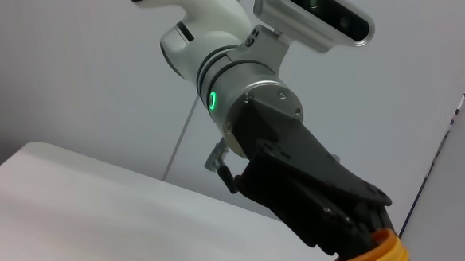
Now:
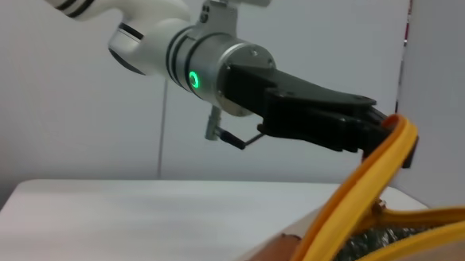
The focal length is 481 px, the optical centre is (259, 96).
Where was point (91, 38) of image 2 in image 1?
[144, 25]
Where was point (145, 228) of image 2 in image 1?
[133, 229]
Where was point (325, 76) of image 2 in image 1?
[360, 134]
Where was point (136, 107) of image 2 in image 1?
[165, 104]
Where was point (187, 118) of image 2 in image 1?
[210, 131]
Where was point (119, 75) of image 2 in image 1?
[159, 69]
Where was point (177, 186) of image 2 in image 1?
[179, 195]
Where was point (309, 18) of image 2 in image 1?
[362, 71]
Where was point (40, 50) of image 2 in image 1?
[93, 21]
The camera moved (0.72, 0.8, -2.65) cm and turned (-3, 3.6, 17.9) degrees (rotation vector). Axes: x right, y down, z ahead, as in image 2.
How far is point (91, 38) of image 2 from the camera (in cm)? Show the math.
Same point in image 1: (144, 25)
Lens distortion: small
Without the rotation = (144, 25) rotated by (3, -3.6, -17.9) degrees = (90, 43)
Shift in y = 43 - 38 = 5 px, too small to triangulate
Estimated depth ~ 71.0 cm
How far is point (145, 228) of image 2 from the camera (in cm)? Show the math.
Same point in image 1: (133, 229)
Lens distortion: small
Without the rotation = (133, 229) rotated by (3, -3.6, -17.9) degrees = (146, 241)
Shift in y = 241 - 228 = 13 px
Pixels from centre = 241 - 96 = 145 px
Depth = (focal length * move down - pixels from centre * move ahead) / shift = (481 * 0.8 - 145 * (-2.65)) / 13 = (384.8 - (-384.25)) / 13 = 769.05 / 13 = 59.2 cm
